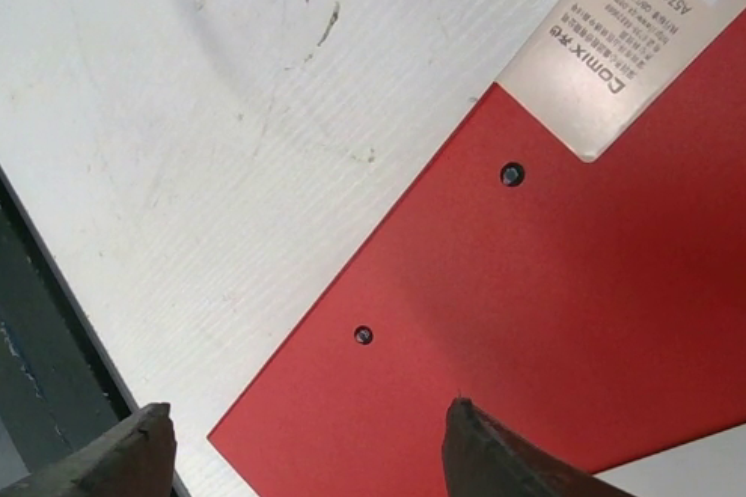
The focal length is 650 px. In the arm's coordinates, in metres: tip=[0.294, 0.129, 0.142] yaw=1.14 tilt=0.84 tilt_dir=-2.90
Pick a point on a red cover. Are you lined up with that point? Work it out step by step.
Red cover: at (647, 297)
Where the gripper would land if it went straight down: (485, 325)
Error right in the image ≈ 0.051 m
Error up in the image ≈ 0.016 m
Image right, in the arm's axes = (cos(yaw), sin(yaw)) = (cos(1.14), sin(1.14)) = (0.418, 0.909)
Image up, in the arm's axes = (-sin(yaw), cos(yaw)) = (-0.909, 0.418)
Move = error right × image right + error up × image up = 0.051 × (0.418, 0.909) + 0.016 × (-0.909, 0.418) = (0.007, 0.053) m
Target = tip + move = (0.294, 0.129) + (0.007, 0.053) = (0.301, 0.182) m
Distance to move = √(0.007² + 0.053²) = 0.053 m
Lined up (within 0.02 m)? 0.053 ≥ 0.02, so no
